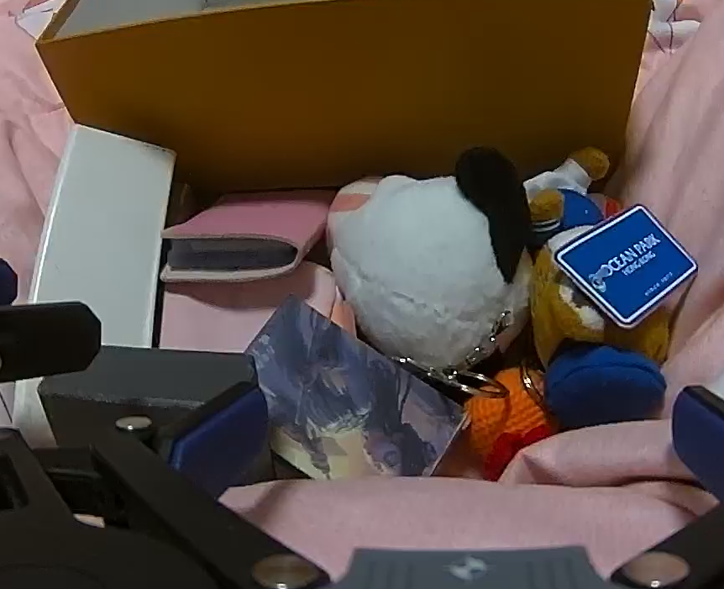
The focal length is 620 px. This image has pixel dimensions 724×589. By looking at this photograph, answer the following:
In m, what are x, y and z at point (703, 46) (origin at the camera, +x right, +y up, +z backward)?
(0.181, 0.134, -0.284)

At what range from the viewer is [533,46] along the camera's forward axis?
25.2 cm

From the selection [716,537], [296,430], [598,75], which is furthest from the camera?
[598,75]

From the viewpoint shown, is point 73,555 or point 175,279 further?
point 175,279

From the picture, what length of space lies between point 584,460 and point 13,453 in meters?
0.149

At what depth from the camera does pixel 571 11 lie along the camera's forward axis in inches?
9.24

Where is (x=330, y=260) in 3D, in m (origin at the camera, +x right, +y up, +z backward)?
(-0.014, 0.015, -0.281)

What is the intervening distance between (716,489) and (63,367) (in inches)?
5.92

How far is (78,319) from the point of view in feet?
0.493

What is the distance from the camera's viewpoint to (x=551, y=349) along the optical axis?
0.749 ft

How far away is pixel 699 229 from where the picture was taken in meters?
0.241

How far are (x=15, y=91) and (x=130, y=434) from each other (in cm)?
44.0

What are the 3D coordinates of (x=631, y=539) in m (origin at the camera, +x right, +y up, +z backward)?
(0.063, -0.062, -0.136)

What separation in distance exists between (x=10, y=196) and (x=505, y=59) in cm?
28.2

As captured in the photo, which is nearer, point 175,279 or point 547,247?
point 547,247

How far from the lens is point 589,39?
0.806 ft

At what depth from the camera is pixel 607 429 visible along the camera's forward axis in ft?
0.575

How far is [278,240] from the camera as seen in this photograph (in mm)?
274

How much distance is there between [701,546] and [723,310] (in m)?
0.185

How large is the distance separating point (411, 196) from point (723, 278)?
0.131 metres

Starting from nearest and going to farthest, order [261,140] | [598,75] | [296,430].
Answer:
1. [296,430]
2. [598,75]
3. [261,140]

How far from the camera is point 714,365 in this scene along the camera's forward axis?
202mm

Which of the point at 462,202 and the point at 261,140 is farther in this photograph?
the point at 261,140
